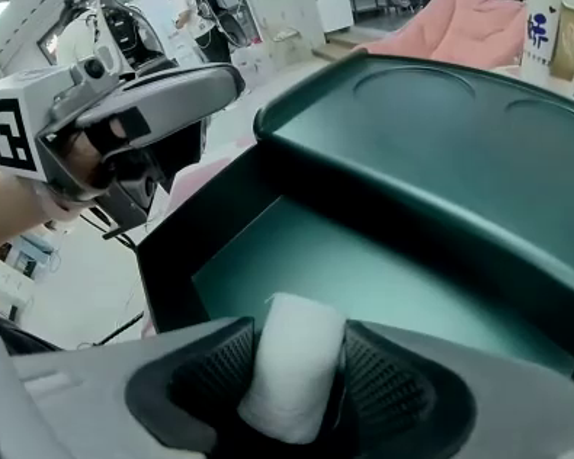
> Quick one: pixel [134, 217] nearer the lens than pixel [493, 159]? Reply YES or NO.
NO
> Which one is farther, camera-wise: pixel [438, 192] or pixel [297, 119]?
Pixel [297, 119] is the more distant one.
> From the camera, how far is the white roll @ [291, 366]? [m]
Roughly 0.084 m.
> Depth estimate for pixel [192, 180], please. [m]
Maybe 0.262 m.
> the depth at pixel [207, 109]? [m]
Looks like 0.127 m.
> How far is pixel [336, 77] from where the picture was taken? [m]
0.150 m or so.
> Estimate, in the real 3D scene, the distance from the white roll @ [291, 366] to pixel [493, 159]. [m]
The distance is about 0.129 m.
